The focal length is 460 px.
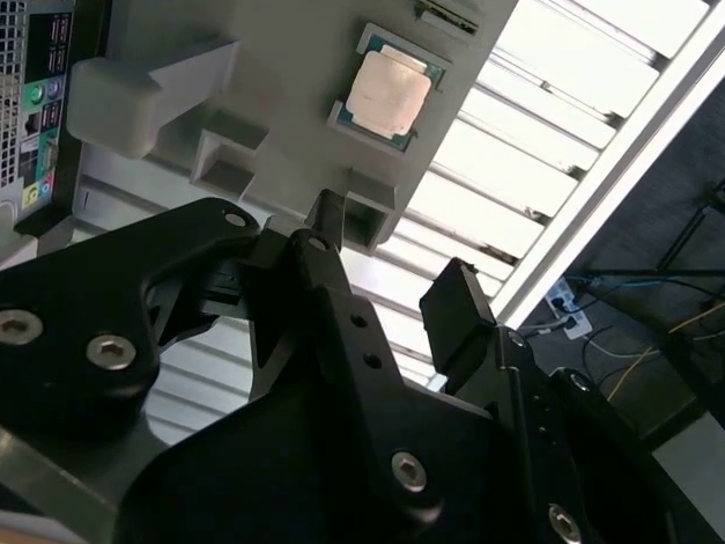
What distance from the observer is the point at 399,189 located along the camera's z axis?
1.064 ft

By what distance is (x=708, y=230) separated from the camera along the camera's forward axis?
1.222 m

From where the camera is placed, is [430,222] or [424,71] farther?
[430,222]

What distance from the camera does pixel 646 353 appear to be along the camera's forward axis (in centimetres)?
146.2

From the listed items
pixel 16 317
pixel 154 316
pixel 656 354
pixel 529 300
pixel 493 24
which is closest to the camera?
pixel 16 317

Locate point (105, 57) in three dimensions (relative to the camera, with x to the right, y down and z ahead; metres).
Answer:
(-0.161, -0.135, 0.284)

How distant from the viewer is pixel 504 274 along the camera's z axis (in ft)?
1.197

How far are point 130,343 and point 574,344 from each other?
5.171ft

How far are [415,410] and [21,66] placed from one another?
28.3cm

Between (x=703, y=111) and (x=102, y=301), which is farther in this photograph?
(x=703, y=111)

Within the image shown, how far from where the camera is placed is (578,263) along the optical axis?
4.231 feet

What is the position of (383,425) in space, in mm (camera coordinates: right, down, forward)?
(3, 22, 67)

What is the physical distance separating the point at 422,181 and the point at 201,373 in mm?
274

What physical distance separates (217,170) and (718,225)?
1.392 meters

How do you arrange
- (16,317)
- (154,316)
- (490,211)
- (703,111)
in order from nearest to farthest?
(16,317) < (154,316) < (490,211) < (703,111)

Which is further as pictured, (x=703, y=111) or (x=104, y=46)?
(x=703, y=111)

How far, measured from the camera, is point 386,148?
0.296 meters

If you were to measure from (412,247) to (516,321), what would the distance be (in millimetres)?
113

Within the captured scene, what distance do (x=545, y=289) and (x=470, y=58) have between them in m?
0.190

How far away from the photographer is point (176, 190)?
336mm

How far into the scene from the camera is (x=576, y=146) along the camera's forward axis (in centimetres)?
31.0

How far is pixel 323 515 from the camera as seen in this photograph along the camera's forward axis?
0.198ft

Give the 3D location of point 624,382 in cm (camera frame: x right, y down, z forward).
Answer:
(88.5, 37.3, 153.3)
